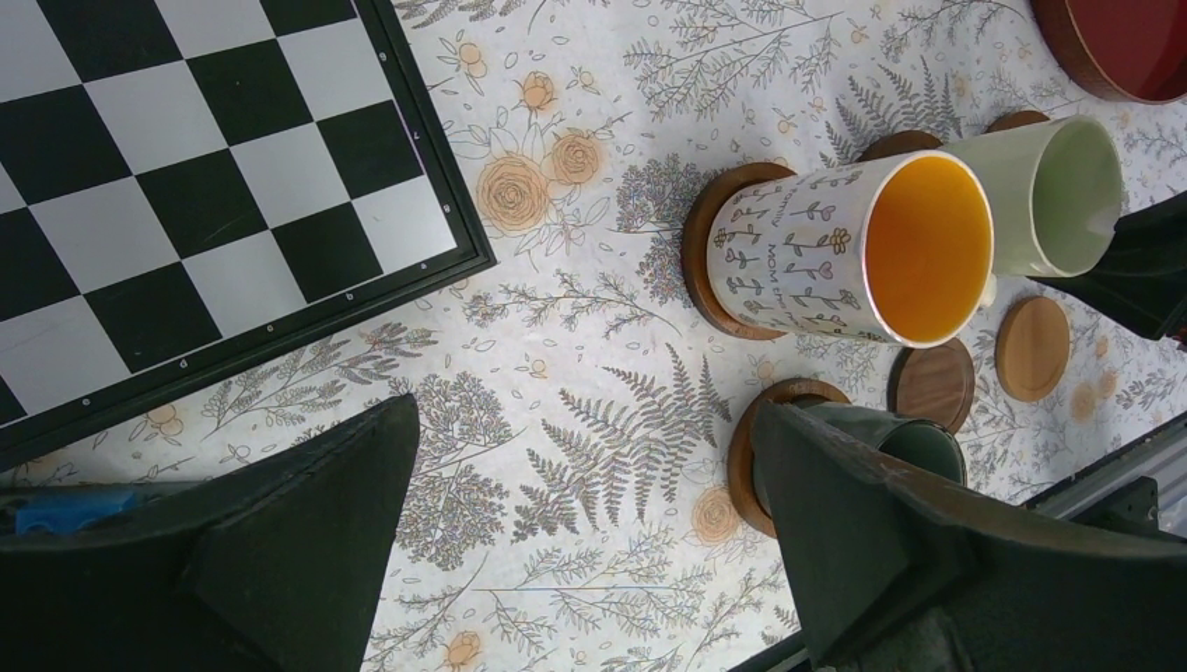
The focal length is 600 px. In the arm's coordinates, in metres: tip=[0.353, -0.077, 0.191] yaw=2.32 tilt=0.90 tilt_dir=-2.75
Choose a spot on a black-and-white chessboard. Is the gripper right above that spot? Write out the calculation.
Black-and-white chessboard: at (237, 206)
Where the gripper would land: (452, 360)
Gap right in the picture ≈ -0.093 m
Gap up in the picture ≈ 0.069 m
Picture right, in the arm's axes = (cos(yaw), sin(yaw)) = (cos(2.32), sin(2.32)) = (-0.681, 0.732)
Picture up, in the arm's axes = (-sin(yaw), cos(yaw)) = (-0.732, -0.681)
Move = gap right · picture right + gap up · picture up = -0.093 · (-0.681, 0.732) + 0.069 · (-0.732, -0.681) = (0.013, -0.115) m
New position = tip + move = (0.353, -0.077) + (0.013, -0.115) = (0.366, -0.192) m
Length of the move = √(0.013² + (-0.115)²) = 0.116 m
Lined up (within 0.02 m)? 0.116 ≥ 0.02, so no
